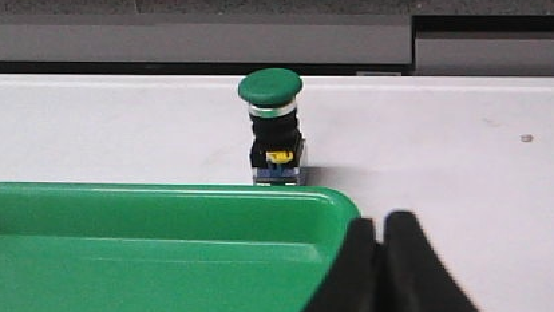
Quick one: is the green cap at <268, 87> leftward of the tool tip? yes
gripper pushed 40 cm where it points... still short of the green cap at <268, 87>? no
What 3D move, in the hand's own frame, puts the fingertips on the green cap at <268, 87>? 6.9 cm left, 6.7 cm down, 26.5 cm forward
